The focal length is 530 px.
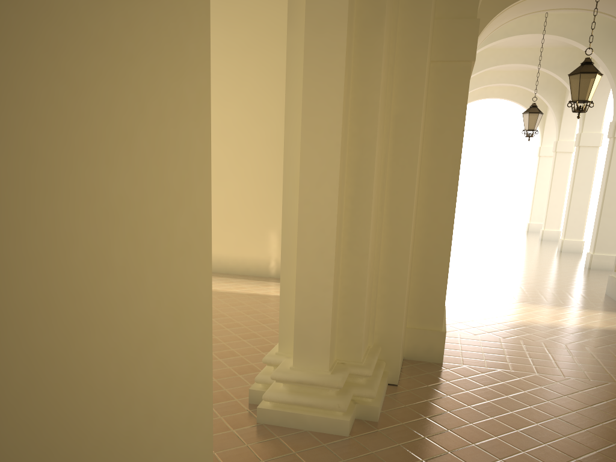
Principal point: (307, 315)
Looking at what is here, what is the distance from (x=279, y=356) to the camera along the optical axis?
534cm

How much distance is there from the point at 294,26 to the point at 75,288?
193 inches

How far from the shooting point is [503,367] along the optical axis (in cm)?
670

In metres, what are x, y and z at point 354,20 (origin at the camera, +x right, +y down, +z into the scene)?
(0.39, -2.48, 4.43)

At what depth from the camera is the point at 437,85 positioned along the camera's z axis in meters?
6.04

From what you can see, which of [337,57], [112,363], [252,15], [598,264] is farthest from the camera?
[598,264]

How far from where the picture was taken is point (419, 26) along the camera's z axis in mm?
5053

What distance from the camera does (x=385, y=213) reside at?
5.55 meters

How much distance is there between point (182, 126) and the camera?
1.73ft

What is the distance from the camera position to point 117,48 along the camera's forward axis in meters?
0.41

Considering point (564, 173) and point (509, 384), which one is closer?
point (509, 384)

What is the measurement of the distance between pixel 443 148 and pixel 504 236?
59.9 ft

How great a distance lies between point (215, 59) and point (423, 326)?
7.74m

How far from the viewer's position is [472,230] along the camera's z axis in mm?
25182

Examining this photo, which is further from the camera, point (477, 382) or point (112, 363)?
point (477, 382)

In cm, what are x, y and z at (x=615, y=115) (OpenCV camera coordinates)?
(824, -534, 1411)

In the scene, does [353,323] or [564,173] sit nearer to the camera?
[353,323]

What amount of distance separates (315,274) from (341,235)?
46 cm

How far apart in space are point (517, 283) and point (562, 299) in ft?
5.37

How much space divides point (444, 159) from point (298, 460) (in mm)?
3947

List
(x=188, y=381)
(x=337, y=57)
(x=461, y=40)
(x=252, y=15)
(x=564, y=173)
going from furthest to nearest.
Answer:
(x=564, y=173)
(x=252, y=15)
(x=461, y=40)
(x=337, y=57)
(x=188, y=381)

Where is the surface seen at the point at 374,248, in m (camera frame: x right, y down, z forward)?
(0.67, -0.68, 5.35)

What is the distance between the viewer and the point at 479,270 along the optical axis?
1399 cm
